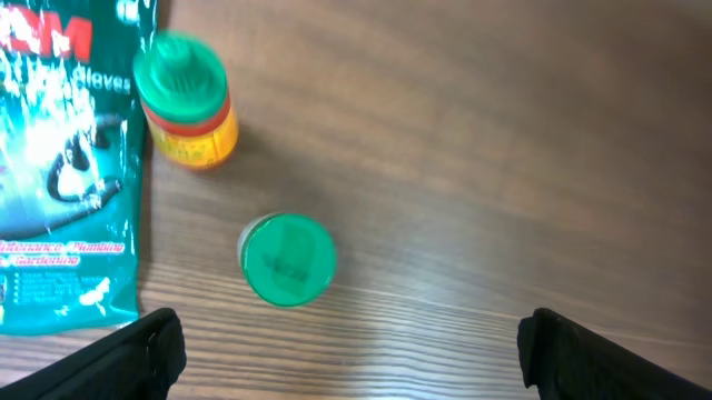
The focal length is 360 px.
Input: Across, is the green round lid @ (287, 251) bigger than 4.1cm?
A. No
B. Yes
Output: B
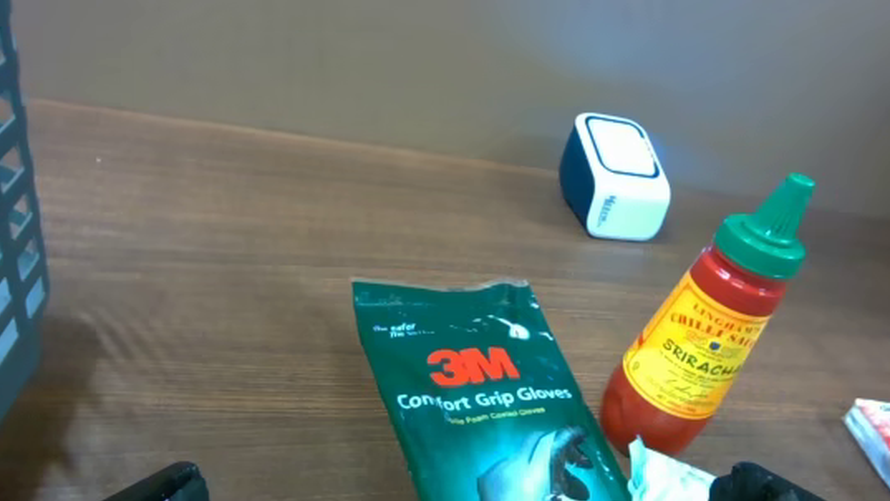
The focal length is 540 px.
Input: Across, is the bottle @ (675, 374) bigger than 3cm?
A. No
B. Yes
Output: B
